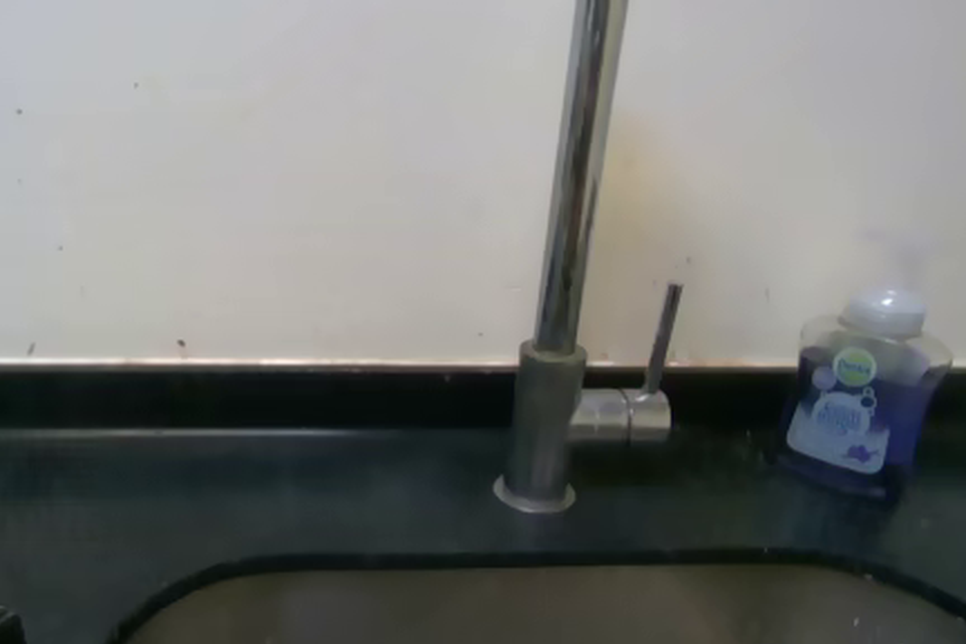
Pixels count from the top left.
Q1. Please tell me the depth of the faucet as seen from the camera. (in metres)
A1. The camera is 0.406 m from the faucet.

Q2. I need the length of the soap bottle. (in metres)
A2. My estimate is 0.123 m.

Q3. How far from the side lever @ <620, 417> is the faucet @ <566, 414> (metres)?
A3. It comes to 0.038 m.

